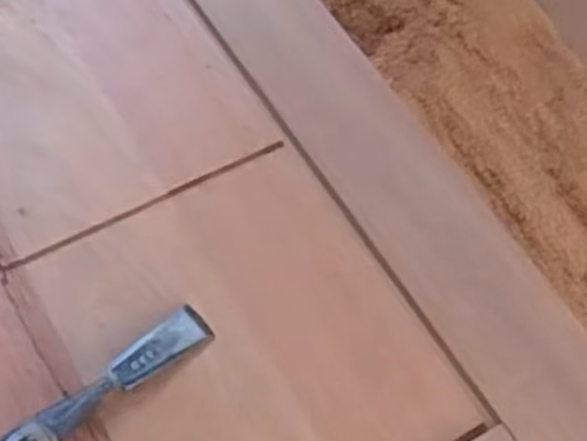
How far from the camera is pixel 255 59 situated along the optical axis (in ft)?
2.701

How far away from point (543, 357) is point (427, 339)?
9.0 centimetres

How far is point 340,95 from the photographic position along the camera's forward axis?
796mm

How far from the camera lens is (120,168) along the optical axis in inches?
29.05

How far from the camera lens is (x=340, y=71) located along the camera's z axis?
2.641ft

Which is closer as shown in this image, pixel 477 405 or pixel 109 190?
pixel 477 405

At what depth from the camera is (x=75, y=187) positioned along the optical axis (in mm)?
725

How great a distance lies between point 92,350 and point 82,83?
0.833 feet

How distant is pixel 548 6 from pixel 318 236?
0.338 meters

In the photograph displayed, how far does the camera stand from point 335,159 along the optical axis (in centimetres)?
76.1

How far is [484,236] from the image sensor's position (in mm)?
707

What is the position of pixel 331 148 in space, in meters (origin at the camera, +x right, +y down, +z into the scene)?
(0.033, -0.063, 0.768)

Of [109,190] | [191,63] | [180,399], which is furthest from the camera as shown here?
[191,63]

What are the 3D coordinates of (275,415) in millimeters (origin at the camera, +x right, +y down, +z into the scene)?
(-13, 143, 638)

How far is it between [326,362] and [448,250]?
13.9 centimetres

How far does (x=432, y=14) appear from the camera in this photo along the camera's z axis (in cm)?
92.9

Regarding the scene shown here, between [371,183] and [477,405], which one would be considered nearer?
[477,405]

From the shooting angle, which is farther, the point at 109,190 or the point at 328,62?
the point at 328,62

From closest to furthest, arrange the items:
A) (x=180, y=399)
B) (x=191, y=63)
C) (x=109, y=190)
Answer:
(x=180, y=399) < (x=109, y=190) < (x=191, y=63)

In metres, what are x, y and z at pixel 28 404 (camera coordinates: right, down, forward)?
(-0.193, 0.134, 0.636)

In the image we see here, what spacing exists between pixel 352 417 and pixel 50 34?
0.446 meters

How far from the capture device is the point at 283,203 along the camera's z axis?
742mm

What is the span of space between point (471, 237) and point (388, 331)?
4.11 inches
